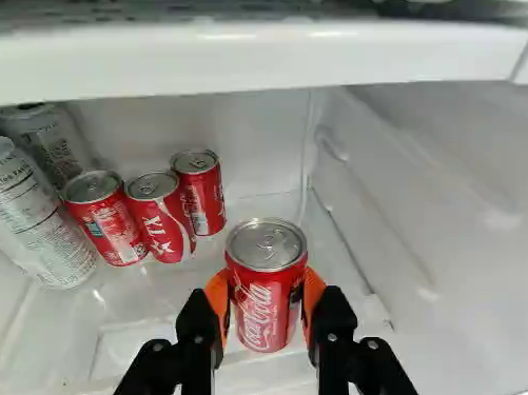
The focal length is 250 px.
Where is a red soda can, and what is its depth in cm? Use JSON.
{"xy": [196, 166], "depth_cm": 28.6}
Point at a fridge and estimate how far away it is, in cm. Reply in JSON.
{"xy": [405, 114], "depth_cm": 20.9}
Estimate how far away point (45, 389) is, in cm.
22.5
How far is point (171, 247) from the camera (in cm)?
29.1
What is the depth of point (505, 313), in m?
0.155
